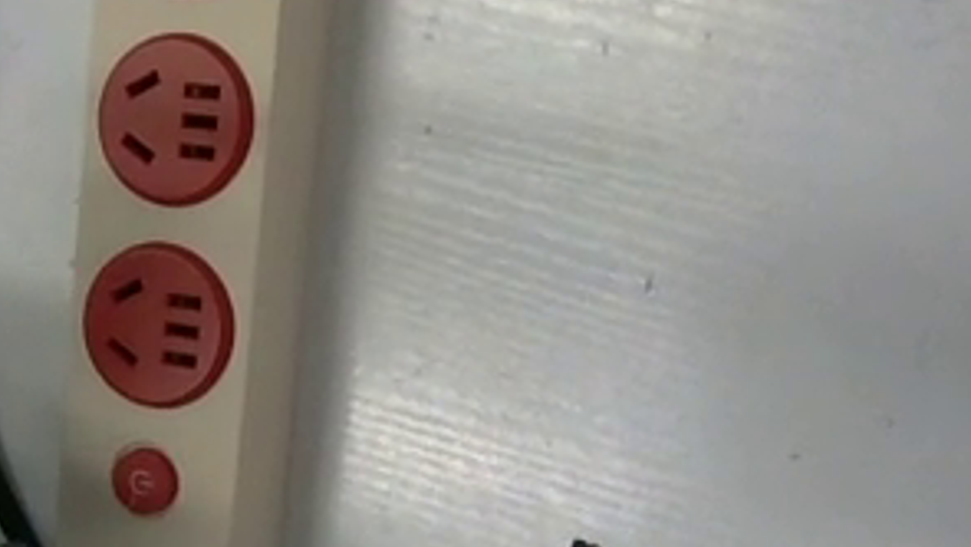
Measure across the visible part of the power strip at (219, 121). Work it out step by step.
True size: about 4.8 cm
Endpoints: (100, 110), (316, 131)
Size in the image = sqrt((316 - 100)^2 + (131 - 110)^2) = 217 px
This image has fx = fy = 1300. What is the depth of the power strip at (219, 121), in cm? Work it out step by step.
Depth = focal length * true size / size in the image = 1300 * 4.8 / 217 = 28.8 cm
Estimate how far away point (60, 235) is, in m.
0.335
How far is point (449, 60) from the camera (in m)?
0.282
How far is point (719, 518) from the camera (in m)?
0.268
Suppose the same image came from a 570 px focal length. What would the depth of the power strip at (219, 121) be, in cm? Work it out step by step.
Depth = focal length * true size / size in the image = 570 * 4.8 / 217 = 12.6 cm
